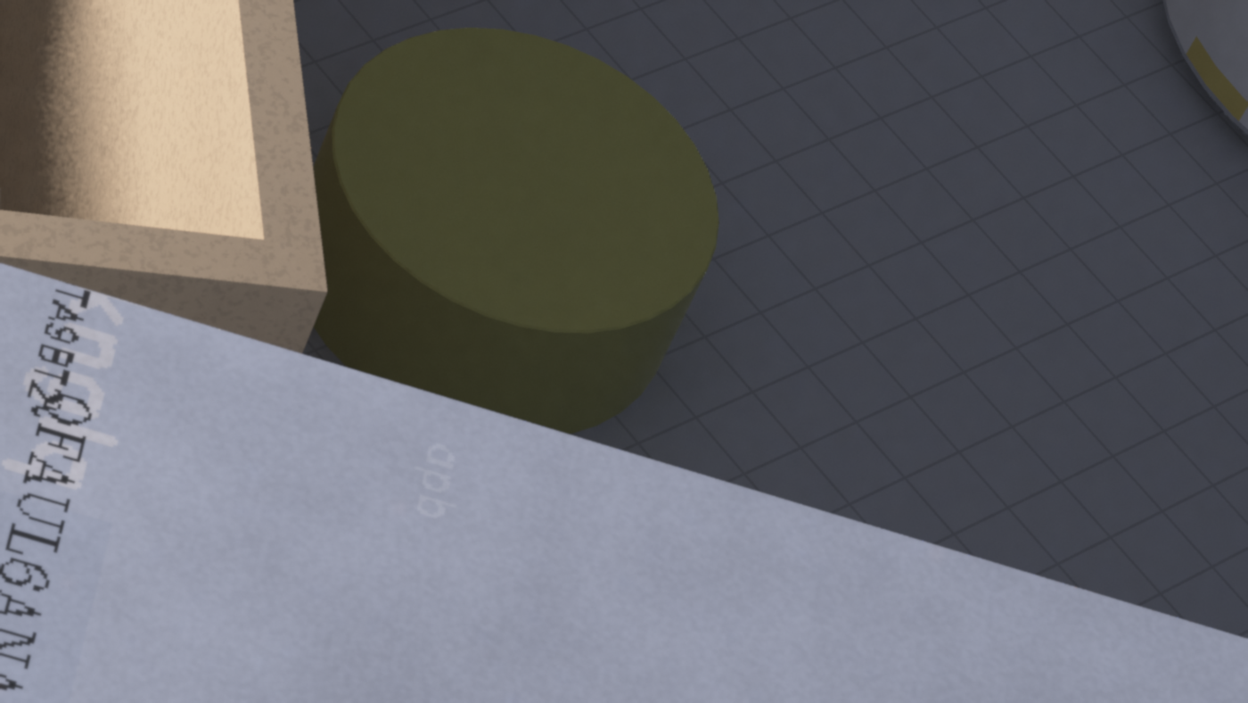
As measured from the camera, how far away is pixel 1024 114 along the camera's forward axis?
0.790m

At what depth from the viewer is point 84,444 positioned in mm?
476

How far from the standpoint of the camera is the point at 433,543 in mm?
482

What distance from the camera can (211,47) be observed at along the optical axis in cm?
58.7

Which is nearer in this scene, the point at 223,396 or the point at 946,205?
the point at 223,396

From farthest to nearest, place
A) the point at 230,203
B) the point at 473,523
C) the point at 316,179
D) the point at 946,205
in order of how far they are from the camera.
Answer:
the point at 946,205, the point at 316,179, the point at 230,203, the point at 473,523

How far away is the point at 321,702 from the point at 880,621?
0.063 metres

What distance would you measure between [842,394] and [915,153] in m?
0.057

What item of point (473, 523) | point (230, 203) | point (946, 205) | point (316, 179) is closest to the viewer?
point (473, 523)

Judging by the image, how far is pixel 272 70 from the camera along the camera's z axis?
57.1cm

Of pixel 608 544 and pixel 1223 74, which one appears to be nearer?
pixel 608 544

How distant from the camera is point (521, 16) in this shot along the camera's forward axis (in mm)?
768

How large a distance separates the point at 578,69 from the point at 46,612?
27.8 centimetres

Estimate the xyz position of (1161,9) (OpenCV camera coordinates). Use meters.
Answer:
(0.091, -0.058, 0.819)

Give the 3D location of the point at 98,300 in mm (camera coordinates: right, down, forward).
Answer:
(-53, -5, 489)

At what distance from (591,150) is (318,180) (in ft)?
0.136

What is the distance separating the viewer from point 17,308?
0.485 metres

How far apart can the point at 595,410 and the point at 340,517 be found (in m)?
0.232

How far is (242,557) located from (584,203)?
241mm

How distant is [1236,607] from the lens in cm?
73.3

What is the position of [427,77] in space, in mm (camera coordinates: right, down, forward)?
(-29, -41, 716)

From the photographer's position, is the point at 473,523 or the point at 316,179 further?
the point at 316,179

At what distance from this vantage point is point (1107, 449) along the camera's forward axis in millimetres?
746
